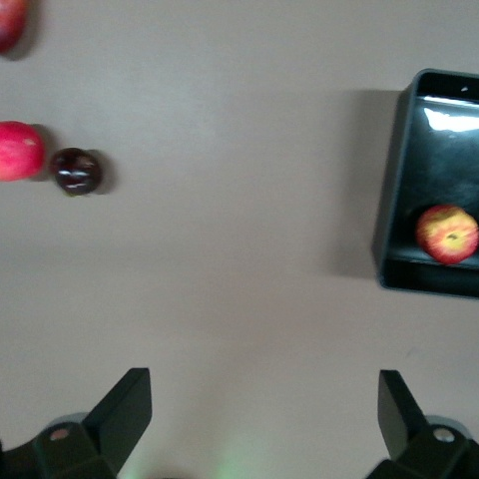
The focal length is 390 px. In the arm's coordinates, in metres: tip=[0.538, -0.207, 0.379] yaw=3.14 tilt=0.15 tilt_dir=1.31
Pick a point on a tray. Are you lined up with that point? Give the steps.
Tray: pixel (390, 199)
Spot straight below the gripper: (291, 225)
Error right in the picture ≈ 0.114 m
Error up in the picture ≈ 0.046 m
Picture right, in the arm's axes = (cos(yaw), sin(yaw)) = (cos(3.14), sin(3.14)) = (-1.000, 0.002)
Picture up, in the arm's axes = (-sin(yaw), cos(yaw)) = (-0.002, -1.000)
Move = error right * picture right + error up * picture up = 0.114 * (-1.000, 0.002) + 0.046 * (-0.002, -1.000) = (-0.114, -0.046) m
Goal = tip + move = (0.538, -0.207) + (-0.114, -0.046) = (0.424, -0.253) m
Distance to move = sqrt((-0.114)^2 + (-0.046)^2) = 0.123 m
Lined up (within 0.02 m)? 0.123 >= 0.02, so no
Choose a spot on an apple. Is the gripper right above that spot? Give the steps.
Apple: pixel (447, 235)
Spot straight below the gripper: (291, 225)
Error right in the picture ≈ 0.190 m
Error up in the picture ≈ -0.002 m
Picture right, in the arm's axes = (cos(yaw), sin(yaw)) = (cos(3.14), sin(3.14)) = (-1.000, 0.002)
Picture up, in the arm's axes = (-sin(yaw), cos(yaw)) = (-0.002, -1.000)
Move = error right * picture right + error up * picture up = 0.190 * (-1.000, 0.002) + (-0.002) * (-0.002, -1.000) = (-0.190, 0.002) m
Goal = tip + move = (0.538, -0.207) + (-0.190, 0.002) = (0.348, -0.205) m
Distance to move = sqrt((-0.190)^2 + 0.002^2) = 0.190 m
Lined up (within 0.02 m)? 0.190 >= 0.02, so no
